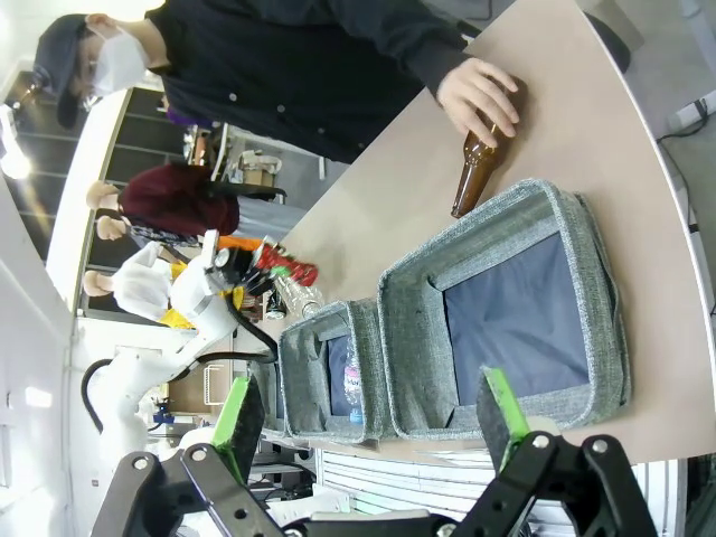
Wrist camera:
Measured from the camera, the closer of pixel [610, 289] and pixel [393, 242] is pixel [610, 289].
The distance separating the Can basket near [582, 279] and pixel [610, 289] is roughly 0.058m.
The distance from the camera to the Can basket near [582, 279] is 0.297m.
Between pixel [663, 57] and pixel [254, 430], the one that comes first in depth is pixel [254, 430].
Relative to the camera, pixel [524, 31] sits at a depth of 0.453m.
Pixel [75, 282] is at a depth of 4.744m.
